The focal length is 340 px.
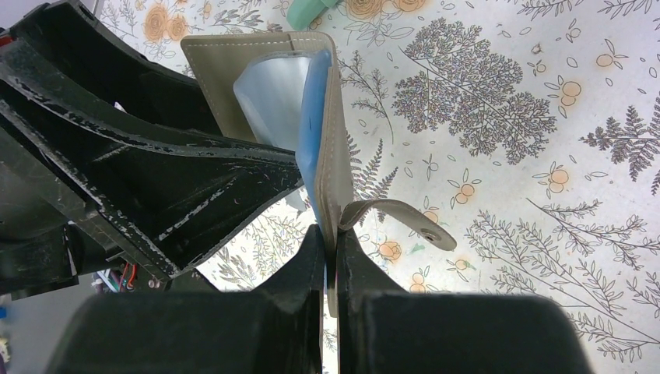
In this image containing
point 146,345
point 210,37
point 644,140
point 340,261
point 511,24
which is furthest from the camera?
point 511,24

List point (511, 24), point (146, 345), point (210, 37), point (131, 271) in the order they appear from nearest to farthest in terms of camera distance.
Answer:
point (146, 345) → point (210, 37) → point (511, 24) → point (131, 271)

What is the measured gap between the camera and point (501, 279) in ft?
0.82

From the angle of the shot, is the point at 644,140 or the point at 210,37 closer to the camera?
the point at 210,37

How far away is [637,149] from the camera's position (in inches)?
8.38

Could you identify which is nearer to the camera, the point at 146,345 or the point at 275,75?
the point at 146,345

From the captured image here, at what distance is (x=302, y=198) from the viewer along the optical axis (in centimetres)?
32.5

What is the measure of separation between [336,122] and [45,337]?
708 millimetres

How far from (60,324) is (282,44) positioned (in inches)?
25.05

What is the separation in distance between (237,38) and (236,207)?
0.08 metres

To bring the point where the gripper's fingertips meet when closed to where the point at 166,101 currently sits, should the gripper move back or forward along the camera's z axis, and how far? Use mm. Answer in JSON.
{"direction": "forward", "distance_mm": 40}

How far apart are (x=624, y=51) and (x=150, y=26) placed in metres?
0.48

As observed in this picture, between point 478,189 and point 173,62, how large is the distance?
36.9 cm

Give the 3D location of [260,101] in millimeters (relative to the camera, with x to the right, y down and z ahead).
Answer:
(-37, -45, 169)

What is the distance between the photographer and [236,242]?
365mm

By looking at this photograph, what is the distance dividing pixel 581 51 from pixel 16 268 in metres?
0.51

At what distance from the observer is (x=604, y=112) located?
220 millimetres

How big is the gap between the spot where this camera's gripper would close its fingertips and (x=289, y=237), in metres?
0.19

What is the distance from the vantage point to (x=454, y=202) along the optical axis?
0.26m

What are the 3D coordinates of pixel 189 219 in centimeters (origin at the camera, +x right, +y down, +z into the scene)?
(-6.4, 1.3, 14.9)

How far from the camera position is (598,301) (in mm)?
225

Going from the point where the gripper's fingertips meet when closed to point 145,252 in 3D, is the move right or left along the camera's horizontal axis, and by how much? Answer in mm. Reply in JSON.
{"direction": "left", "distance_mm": 76}

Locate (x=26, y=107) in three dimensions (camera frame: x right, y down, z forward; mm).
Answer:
(-91, -25, 99)

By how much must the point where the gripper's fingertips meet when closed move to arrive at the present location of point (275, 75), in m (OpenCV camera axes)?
(-0.026, -0.072, 0.009)

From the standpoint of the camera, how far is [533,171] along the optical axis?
0.24 metres

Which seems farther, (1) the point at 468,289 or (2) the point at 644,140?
(1) the point at 468,289

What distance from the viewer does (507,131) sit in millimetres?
245
